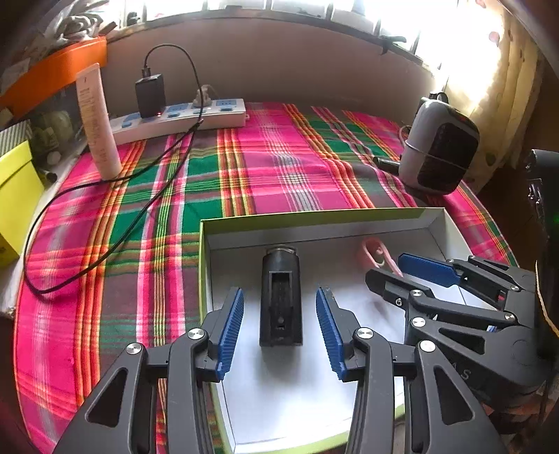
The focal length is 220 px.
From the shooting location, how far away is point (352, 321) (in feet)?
0.28

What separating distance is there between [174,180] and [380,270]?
215 millimetres

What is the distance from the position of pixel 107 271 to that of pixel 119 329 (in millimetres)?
53

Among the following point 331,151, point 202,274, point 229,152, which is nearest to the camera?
point 202,274

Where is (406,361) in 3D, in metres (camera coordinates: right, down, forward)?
(0.049, 0.048, 0.062)

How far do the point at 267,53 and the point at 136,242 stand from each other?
0.46 metres

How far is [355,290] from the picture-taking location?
6.17 inches

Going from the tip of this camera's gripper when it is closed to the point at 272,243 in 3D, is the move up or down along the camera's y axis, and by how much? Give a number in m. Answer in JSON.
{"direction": "up", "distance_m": 0.030}

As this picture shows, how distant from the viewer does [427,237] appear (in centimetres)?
20.3

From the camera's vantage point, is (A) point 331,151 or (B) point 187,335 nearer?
(B) point 187,335

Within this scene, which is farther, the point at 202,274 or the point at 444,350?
the point at 202,274

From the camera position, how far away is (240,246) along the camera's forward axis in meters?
0.16

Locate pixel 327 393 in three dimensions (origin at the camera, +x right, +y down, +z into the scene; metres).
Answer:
(0.031, 0.101, 0.110)

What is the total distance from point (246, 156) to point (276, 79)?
0.31 m

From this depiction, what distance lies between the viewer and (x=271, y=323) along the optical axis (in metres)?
0.12

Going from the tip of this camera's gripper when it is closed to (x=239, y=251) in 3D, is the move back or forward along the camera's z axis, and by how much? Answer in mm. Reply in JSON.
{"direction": "forward", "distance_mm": 34}

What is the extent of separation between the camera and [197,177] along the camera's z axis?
0.697 ft

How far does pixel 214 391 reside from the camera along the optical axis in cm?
8.4

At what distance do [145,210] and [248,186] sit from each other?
106 millimetres

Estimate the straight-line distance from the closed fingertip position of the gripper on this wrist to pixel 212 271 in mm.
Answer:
54

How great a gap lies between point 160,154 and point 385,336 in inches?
12.58

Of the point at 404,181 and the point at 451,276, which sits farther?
the point at 404,181

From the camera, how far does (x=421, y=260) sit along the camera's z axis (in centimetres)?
14.7

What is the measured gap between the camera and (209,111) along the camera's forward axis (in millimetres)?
272

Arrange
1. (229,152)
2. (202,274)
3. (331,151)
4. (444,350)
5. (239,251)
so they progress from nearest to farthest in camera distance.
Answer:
(444,350) < (202,274) < (239,251) < (229,152) < (331,151)

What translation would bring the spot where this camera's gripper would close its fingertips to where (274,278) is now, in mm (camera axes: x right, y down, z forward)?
(-3, -9, 3)

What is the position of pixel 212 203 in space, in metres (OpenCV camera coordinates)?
(-0.062, -0.031, 0.192)
